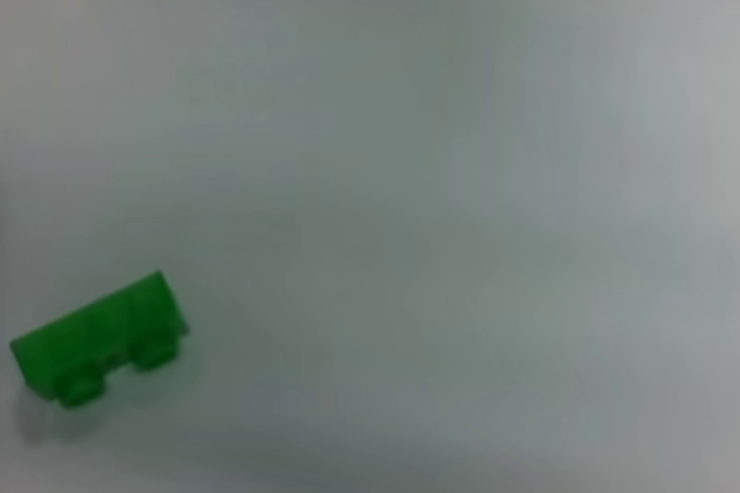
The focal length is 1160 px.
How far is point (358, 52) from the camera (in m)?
0.246
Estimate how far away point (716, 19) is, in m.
0.241
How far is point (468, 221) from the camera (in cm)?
23.2
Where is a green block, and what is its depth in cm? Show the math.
Position in the image: (134, 326)
Endpoints: (26, 382), (179, 309)
Span in pixels = √((179 − 26)² + (382 − 309)²) = 170 px
True span ≈ 3.1 cm
Distance from the camera = focal length × true span / span in pixels = 1160 × 3.1 / 170 = 21.2 cm
